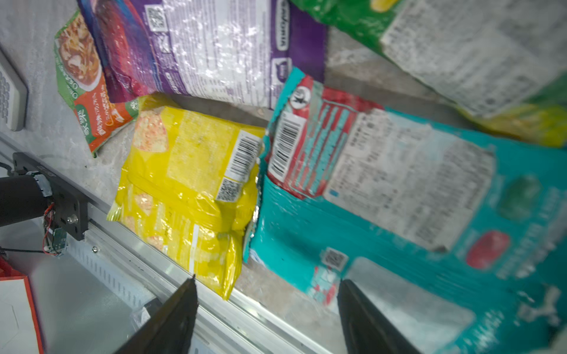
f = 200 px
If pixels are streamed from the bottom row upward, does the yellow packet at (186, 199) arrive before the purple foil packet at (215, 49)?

yes

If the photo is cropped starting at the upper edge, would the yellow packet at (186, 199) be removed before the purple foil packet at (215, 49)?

no

